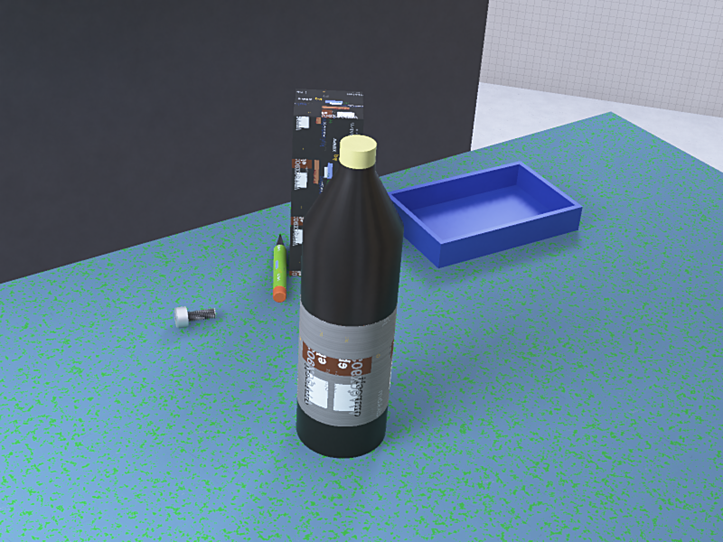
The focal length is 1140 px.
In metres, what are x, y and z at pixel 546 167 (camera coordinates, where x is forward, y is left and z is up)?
(1.593, -0.259, 0.145)

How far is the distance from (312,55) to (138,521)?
0.98 m

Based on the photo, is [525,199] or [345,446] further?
[525,199]

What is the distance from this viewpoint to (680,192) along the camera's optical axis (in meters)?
1.55

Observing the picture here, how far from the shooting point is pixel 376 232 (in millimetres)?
953

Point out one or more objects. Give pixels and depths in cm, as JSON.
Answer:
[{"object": "marker", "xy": [279, 271], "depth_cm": 131.0}, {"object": "tray", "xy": [483, 213], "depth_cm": 147.1}]

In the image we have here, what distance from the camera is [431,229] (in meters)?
1.43

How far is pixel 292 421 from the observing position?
3.666 ft

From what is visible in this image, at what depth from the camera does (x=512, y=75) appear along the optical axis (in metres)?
3.84

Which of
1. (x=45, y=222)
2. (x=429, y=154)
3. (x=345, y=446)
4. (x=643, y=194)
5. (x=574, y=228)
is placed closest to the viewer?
(x=345, y=446)

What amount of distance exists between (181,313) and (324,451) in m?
0.25

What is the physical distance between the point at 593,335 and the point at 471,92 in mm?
861

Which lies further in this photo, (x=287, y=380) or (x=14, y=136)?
(x=14, y=136)

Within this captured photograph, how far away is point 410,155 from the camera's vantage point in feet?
6.63

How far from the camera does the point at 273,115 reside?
1.80 metres

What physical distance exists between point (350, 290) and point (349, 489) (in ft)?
0.65

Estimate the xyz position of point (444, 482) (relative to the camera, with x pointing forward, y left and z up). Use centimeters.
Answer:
(105.8, -7.7, -19.7)

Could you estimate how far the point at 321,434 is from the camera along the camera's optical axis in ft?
3.50
